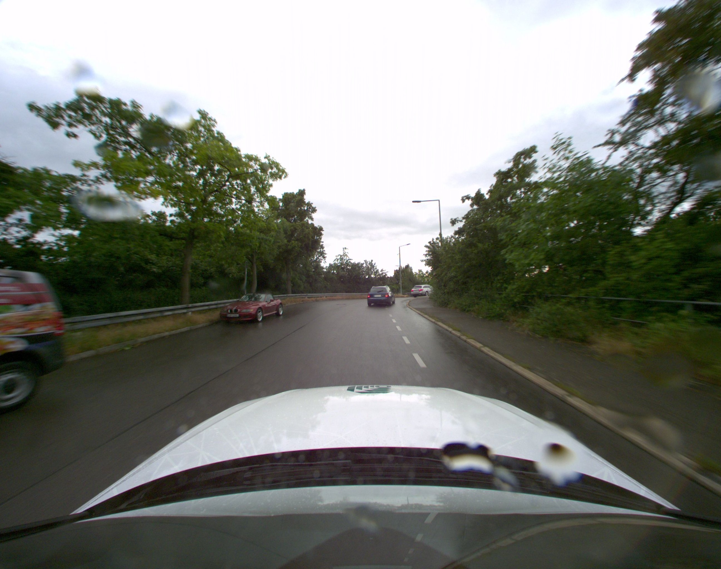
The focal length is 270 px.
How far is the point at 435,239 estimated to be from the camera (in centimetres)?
1952

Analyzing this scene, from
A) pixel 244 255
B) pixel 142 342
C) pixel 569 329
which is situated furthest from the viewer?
pixel 244 255

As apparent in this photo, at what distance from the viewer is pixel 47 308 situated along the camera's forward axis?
4.02 metres

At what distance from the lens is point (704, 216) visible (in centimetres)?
581

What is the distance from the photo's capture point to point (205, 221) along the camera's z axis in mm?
10827

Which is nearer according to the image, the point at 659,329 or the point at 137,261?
the point at 659,329

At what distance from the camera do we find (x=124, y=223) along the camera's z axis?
825cm

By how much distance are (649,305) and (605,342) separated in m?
1.21

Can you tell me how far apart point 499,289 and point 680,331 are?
24.4 ft

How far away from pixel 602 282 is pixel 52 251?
18628 millimetres

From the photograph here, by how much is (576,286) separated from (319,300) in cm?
2312

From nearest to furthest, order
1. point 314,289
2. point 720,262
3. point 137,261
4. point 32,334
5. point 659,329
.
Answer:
1. point 32,334
2. point 659,329
3. point 720,262
4. point 137,261
5. point 314,289

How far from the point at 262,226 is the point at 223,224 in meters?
2.84

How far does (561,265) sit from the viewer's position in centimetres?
804

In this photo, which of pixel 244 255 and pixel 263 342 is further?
pixel 244 255

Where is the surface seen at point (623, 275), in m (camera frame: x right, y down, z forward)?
(5.49, -0.15, 5.73)

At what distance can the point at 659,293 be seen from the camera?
207 inches

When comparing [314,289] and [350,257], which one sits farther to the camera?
[350,257]

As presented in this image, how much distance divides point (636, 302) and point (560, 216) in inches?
105

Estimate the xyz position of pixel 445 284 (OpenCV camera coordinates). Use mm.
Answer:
(6036, 142, 20316)

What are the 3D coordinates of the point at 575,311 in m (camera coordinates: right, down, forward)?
(4.99, 0.66, 6.41)

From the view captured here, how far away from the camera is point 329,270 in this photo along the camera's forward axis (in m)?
36.0

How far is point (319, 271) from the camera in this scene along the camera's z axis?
3388 cm
